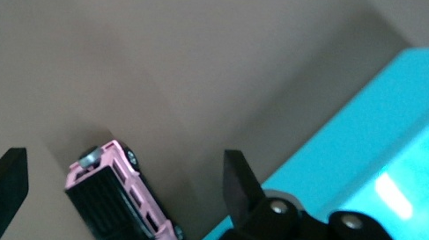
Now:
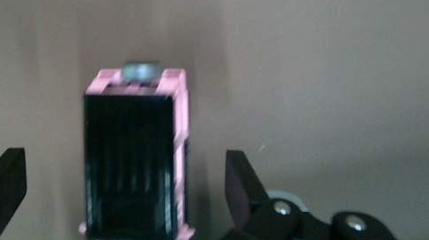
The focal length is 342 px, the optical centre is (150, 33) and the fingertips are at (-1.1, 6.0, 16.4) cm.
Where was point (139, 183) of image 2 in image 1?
[118, 218]
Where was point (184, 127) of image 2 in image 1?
[132, 171]
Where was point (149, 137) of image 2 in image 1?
[109, 193]
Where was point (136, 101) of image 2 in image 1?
[93, 178]
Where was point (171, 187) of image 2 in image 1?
[136, 212]
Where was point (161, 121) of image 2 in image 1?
[109, 182]
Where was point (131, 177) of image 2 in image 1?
[113, 218]
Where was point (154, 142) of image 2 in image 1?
[113, 194]
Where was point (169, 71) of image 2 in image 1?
[106, 147]
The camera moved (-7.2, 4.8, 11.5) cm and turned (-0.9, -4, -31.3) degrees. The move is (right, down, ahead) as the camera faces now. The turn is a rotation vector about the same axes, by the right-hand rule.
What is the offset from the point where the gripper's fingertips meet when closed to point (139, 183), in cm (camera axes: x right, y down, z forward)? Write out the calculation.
In image 1: (118, 218)
Lens distortion: small
Corrected for the turn = (118, 218) rotated by (0.9, 4, 31.3) degrees = (53, 173)
Disparity in x = 53 - 139 = -86 px
Pixels from centre = 53 - 150 = -97 px
Depth = (focal length * move right - pixels from centre * move ahead) / disparity = (342 * (-7.2) - (-97) * 11.5) / (-86) = (-2462.4 - (-1115.5)) / (-86) = -1346.9 / (-86) = 15.7 cm
Right of the camera = (x - centre x) * depth / focal length = (139 - 150) * 15.7 / 342 = -0.5 cm
Down from the camera = (y - centre y) * depth / focal length = (183 - 33) * 15.7 / 342 = 6.9 cm
From the fingertips = (right, down, depth) - fingertips = (-0.5, 6.9, 15.7) - (-1.1, 6.0, 16.4) = (0.6, 0.9, -0.7) cm
Between the fingers? yes
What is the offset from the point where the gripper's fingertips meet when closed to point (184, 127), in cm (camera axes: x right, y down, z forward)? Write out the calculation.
In image 1: (132, 171)
Lens distortion: small
Corrected for the turn = (132, 171) rotated by (0.9, 4, 31.3) degrees = (88, 141)
Disparity in x = 88 - 184 = -96 px
Pixels from centre = 88 - 150 = -62 px
Depth = (focal length * move right - pixels from centre * move ahead) / disparity = (342 * (-7.2) - (-62) * 11.5) / (-96) = (-2462.4 - (-713)) / (-96) = -1749.4 / (-96) = 18.2 cm
Right of the camera = (x - centre x) * depth / focal length = (184 - 150) * 18.2 / 342 = 1.8 cm
Down from the camera = (y - centre y) * depth / focal length = (127 - 33) * 18.2 / 342 = 5.0 cm
From the fingertips = (right, down, depth) - fingertips = (1.8, 5.0, 18.2) - (-1.1, 6.0, 16.4) = (2.9, -1.0, 1.8) cm
Between the fingers? no
